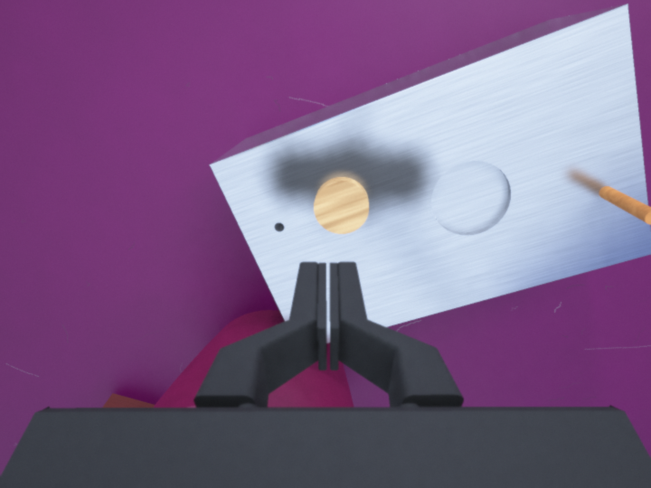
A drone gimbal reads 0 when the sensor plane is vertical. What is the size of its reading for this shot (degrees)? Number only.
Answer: 66
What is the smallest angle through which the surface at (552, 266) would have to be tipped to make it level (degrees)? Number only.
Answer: 0
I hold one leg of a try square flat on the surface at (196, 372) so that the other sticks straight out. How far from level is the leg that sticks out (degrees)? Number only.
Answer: 7
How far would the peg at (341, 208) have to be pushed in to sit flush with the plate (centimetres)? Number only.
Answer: 0.8
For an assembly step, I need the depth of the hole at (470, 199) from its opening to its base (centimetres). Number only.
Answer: 0.4
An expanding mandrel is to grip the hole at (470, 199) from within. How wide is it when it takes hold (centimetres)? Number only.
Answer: 3.7
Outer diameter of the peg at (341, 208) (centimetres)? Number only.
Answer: 2.6
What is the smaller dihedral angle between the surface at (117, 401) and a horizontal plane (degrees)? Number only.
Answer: 90
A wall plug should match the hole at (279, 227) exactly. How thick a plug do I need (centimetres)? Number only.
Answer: 0.5
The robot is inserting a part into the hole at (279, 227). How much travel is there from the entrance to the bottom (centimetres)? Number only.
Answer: 0.9
